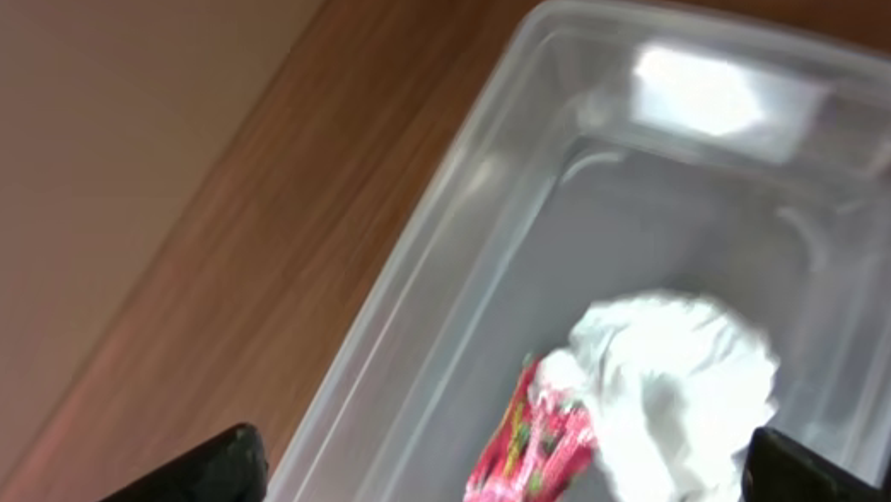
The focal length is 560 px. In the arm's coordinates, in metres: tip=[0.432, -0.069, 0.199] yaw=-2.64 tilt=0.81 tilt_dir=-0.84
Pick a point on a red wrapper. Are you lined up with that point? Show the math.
Red wrapper: at (536, 455)
Where the gripper would land if it went straight down: (594, 453)
Gap right in the image ≈ -0.026 m
Gap up in the image ≈ 0.000 m
Image right, in the arm's axes = (cos(yaw), sin(yaw)) = (cos(-2.64), sin(-2.64)) = (-0.877, -0.481)
Image up, in the arm's axes = (-sin(yaw), cos(yaw)) = (0.481, -0.877)
Move = gap right * image right + gap up * image up = -0.026 * (-0.877, -0.481) + 0.000 * (0.481, -0.877) = (0.023, 0.013) m
New position = tip + move = (0.432, -0.069) + (0.023, 0.013) = (0.455, -0.056) m
Distance to move = sqrt(0.023^2 + 0.013^2) = 0.026 m
Lined up (within 0.02 m)? 0.026 >= 0.02, so no
